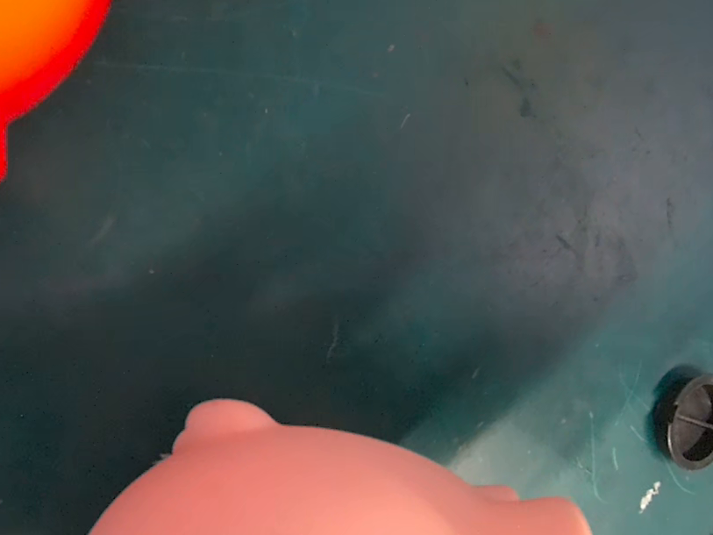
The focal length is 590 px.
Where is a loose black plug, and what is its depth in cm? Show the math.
Pixel: (695, 421)
Endpoints: (673, 462), (706, 373)
Size in pixels = sqrt((706 - 673)^2 + (462 - 373)^2) = 95 px
Physical size: about 3.3 cm
Distance = focal length * physical size / size in pixels = 590 * 3.3 / 95 = 20.5 cm
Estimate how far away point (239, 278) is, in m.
0.155
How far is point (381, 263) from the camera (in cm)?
17.0
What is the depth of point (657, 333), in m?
0.214
